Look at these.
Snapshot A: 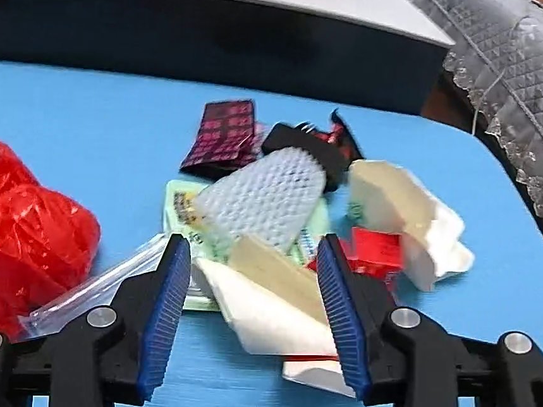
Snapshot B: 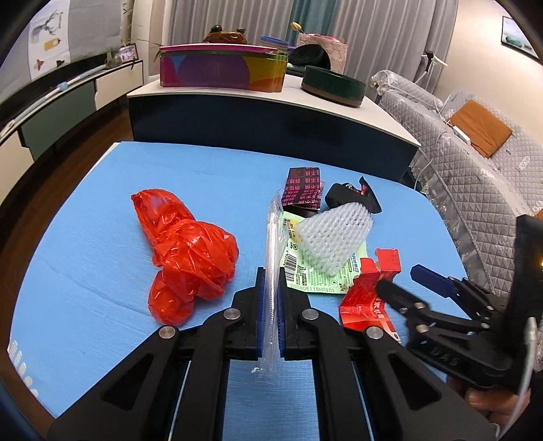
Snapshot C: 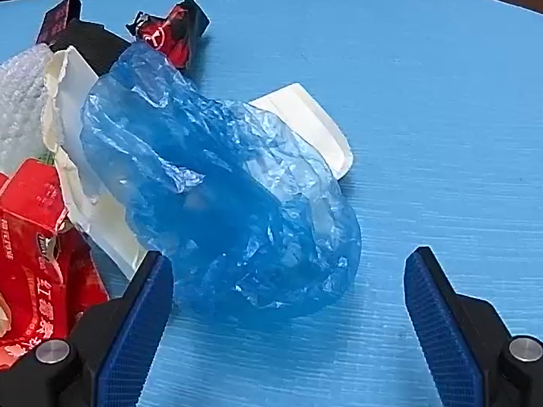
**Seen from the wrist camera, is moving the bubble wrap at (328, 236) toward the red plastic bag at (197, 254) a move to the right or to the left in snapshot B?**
left

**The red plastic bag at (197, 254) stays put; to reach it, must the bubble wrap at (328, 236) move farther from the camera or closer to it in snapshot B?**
closer

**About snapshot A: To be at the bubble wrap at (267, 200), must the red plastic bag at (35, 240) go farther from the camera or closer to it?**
farther

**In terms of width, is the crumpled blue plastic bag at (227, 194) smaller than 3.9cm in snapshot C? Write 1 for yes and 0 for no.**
0

